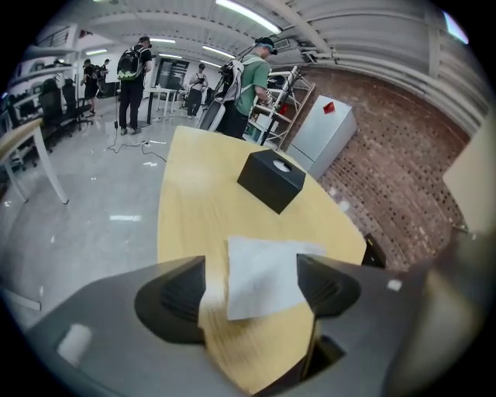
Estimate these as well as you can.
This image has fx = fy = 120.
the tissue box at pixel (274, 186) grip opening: 11 centimeters.
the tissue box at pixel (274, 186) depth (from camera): 22 centimeters.
